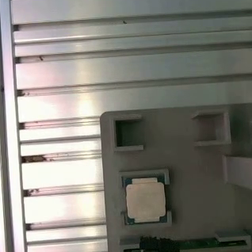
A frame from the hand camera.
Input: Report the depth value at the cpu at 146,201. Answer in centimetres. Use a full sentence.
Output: The estimated depth of the cpu at 146,201 from the camera is 34.8 cm.
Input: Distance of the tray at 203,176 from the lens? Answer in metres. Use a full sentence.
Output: The tray at 203,176 appears at a camera distance of 0.363 m.
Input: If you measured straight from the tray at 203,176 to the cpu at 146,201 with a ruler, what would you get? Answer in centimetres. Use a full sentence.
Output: A straight line from the tray at 203,176 to the cpu at 146,201 would be 7.3 cm long.
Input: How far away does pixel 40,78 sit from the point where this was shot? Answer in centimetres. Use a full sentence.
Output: Seen from the camera, pixel 40,78 lies at a depth of 38.0 cm.
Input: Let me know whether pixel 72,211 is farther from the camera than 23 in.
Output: No
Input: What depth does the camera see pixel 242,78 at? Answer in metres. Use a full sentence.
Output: In camera coordinates, pixel 242,78 has a depth of 0.377 m.
